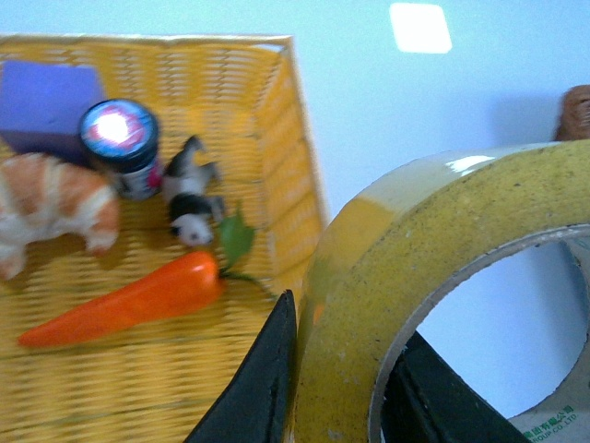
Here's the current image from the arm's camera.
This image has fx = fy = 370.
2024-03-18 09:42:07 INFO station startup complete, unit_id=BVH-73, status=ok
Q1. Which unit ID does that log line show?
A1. The unit ID is BVH-73.

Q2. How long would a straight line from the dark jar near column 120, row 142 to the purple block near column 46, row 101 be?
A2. 68 millimetres

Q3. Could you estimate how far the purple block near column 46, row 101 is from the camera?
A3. 241 millimetres

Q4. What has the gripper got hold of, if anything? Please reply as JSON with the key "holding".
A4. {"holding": "roll of tape"}

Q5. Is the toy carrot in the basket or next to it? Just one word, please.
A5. In

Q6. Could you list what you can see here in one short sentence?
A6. I can see a yellow basket with a purple block, a dark jar, a croissant, a black-and-white toy and a carrot, plus a roll of tape, black gripper fingers and a pale table.

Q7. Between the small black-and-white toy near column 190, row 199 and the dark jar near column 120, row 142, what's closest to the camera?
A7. the dark jar

